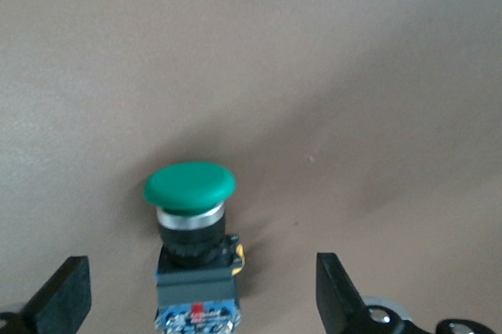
Measured from the camera, the green button @ x=190, y=213 is 0.16 m away.
